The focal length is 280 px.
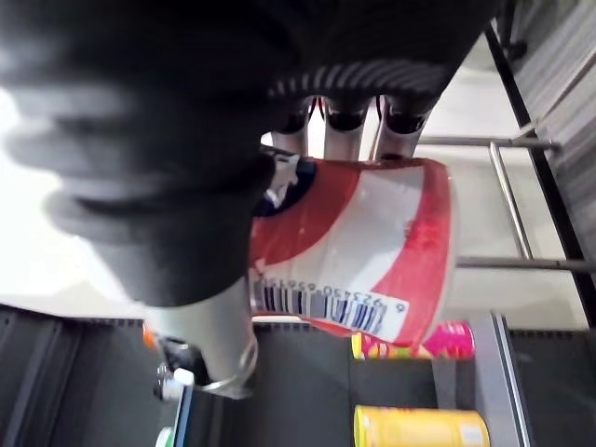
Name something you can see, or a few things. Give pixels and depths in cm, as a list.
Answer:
- tub (372,251): 8.7 cm

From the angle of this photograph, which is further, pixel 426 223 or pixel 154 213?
pixel 426 223

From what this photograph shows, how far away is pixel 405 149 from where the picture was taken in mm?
127

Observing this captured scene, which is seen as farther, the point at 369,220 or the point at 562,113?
the point at 562,113

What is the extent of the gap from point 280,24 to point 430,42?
37 millimetres

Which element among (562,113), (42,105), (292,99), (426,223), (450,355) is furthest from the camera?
(562,113)

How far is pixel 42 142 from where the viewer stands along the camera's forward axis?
4.6 centimetres

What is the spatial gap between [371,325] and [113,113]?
0.284ft

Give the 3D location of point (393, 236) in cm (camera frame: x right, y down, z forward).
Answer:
(3.2, 0.1, 8.6)

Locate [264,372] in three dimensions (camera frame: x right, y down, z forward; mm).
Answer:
(-64, 345, 703)

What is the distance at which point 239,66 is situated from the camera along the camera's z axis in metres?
0.05

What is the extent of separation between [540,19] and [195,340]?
147.6 centimetres

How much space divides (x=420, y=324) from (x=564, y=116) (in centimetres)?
114.7

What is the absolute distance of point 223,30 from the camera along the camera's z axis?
4.1 cm

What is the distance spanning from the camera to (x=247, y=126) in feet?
0.17

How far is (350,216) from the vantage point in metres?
0.09

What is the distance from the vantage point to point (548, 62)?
3.030 ft

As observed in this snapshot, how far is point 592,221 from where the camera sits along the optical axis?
2.391 ft
